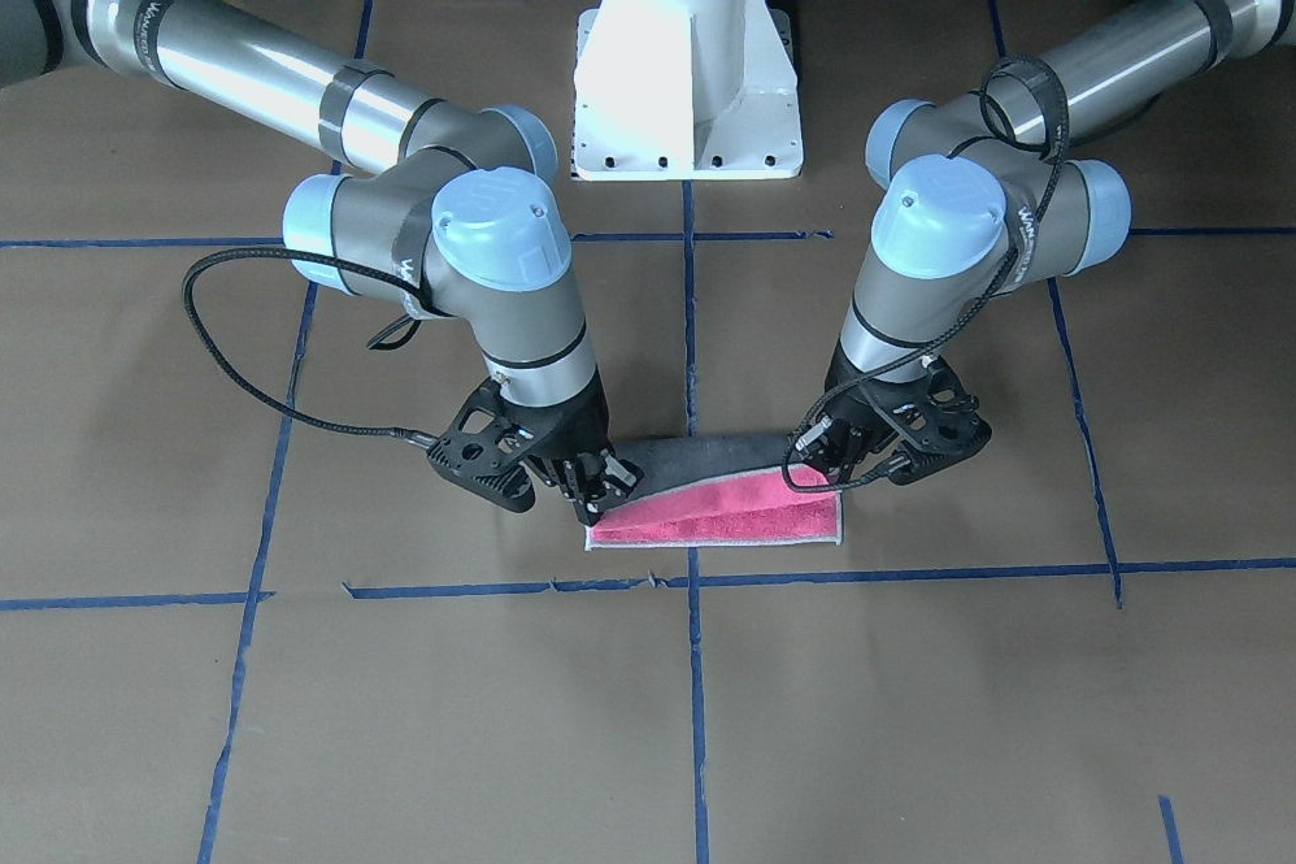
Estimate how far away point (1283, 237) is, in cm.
102.6
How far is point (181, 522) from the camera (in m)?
0.838
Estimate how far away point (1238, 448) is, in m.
0.919
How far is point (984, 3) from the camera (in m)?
1.178
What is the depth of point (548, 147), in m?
0.710
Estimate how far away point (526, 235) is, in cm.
53.3
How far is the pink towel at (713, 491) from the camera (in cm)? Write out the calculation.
Edge pixels: (712, 436), (714, 546)
True size ≈ 10.6 cm
Size in the image = √((714 − 712)² + (546 − 436)²) = 110 px
Focal length ≈ 900 px
Distance from the camera = focal length × true size / size in the image = 900 × 10.6 / 110 = 86.7 cm
